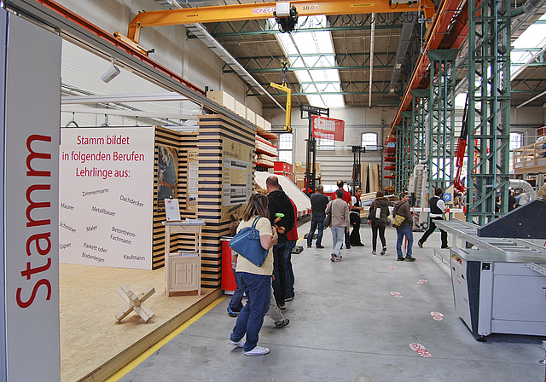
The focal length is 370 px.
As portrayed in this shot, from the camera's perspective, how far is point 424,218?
1354 cm

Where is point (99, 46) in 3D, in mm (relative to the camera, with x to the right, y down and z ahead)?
(-1296, -1080, 2771)

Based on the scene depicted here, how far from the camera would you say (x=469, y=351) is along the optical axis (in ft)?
12.4

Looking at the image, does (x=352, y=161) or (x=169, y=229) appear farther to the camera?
(x=352, y=161)

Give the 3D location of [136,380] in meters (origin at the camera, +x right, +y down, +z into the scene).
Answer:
(-1.14, 1.58, 3.10)

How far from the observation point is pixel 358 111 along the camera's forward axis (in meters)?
28.0

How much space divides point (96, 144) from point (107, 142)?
20 centimetres

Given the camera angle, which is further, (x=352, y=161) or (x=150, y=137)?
(x=352, y=161)

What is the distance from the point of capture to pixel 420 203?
1405 centimetres

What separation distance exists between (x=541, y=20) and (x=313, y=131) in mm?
9310

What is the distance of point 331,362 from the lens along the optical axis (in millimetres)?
3498

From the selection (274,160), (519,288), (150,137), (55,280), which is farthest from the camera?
(274,160)

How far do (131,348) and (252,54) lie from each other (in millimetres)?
18317

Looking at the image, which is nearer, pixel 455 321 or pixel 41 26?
pixel 41 26

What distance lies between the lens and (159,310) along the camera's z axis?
4516mm

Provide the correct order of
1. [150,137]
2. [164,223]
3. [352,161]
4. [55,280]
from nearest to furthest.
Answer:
[55,280]
[164,223]
[150,137]
[352,161]

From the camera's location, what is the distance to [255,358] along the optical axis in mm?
3559

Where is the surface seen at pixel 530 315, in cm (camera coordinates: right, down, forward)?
(278, 135, 401)

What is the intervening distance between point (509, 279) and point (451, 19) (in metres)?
7.66

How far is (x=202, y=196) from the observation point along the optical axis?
5.54m

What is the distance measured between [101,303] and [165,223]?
1270mm

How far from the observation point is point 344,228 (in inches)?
336

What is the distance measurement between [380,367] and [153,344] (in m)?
2.25
